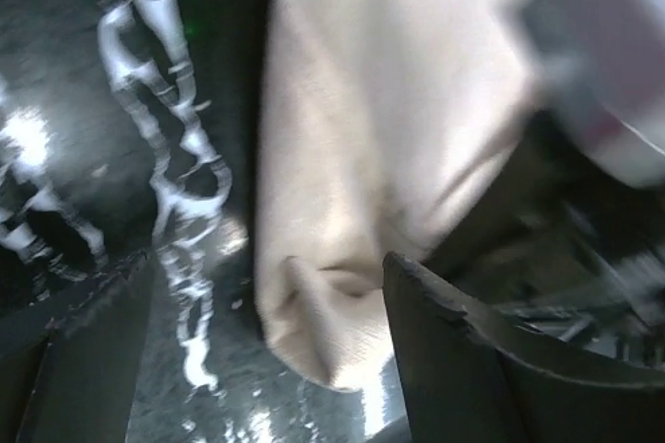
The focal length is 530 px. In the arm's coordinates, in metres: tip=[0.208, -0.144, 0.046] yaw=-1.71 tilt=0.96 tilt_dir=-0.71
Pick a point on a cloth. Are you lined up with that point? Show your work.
Cloth: at (397, 93)
Going straight down, the gripper lands at: (201, 241)
Error right in the image ≈ 0.082 m
Error up in the image ≈ 0.054 m
Image right, in the arm's axes = (cos(yaw), sin(yaw)) = (cos(-1.71), sin(-1.71)) = (-0.139, -0.990)
Image up, in the arm's axes = (-sin(yaw), cos(yaw)) = (0.990, -0.139)
Move = error right × image right + error up × image up = 0.082 × (-0.139, -0.990) + 0.054 × (0.990, -0.139) = (0.042, -0.089) m
Goal = tip + move = (0.208, -0.144) + (0.042, -0.089) = (0.250, -0.233) m
Distance to move = √(0.042² + (-0.089)²) = 0.098 m
Lined up (within 0.02 m)? 0.098 ≥ 0.02, so no
